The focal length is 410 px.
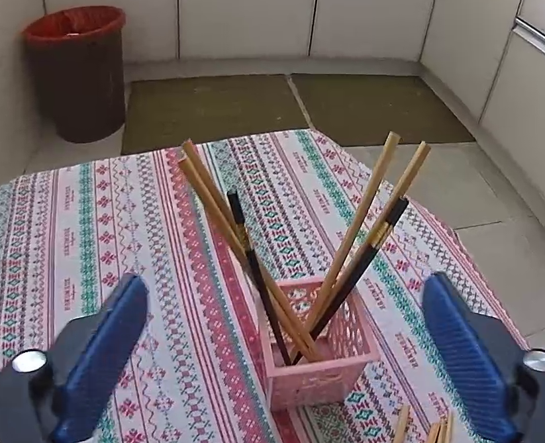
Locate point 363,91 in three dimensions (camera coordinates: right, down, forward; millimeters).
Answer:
(291, -412, 1232)

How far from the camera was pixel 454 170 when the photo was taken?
990mm

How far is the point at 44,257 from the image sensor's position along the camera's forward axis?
409 mm

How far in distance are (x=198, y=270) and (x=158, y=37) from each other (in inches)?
35.15

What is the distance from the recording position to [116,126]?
39.52 inches

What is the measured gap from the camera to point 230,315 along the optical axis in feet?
1.278

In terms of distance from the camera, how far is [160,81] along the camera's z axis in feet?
3.853

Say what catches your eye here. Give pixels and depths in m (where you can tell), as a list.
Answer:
- worktop (129, 230): 0.445 m
- pink basket (321, 356)

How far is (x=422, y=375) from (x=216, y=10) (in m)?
1.047

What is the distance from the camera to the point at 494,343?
8.7 centimetres

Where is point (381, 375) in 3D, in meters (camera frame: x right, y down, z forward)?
(0.099, 0.145, 0.351)

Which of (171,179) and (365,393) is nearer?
(365,393)

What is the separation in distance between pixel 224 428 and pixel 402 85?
124.9 cm

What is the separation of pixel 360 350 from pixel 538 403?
0.738 feet

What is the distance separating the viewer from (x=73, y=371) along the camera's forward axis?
7.9cm

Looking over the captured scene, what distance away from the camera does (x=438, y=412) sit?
12.75 inches

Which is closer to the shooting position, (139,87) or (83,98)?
(83,98)

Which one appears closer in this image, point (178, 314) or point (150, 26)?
point (178, 314)
